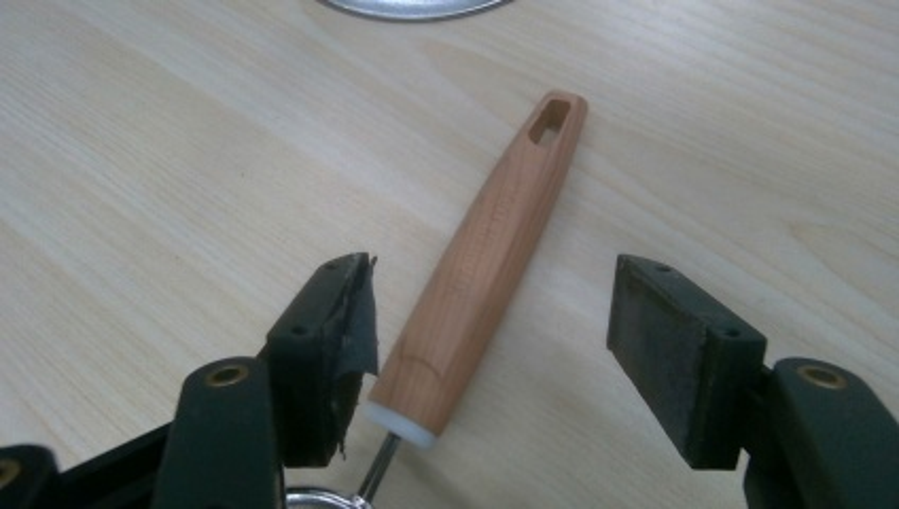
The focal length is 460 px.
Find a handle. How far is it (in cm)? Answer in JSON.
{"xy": [467, 295], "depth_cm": 13.1}
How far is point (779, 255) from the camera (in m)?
0.147
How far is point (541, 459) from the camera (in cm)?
13.0
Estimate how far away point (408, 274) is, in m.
0.150
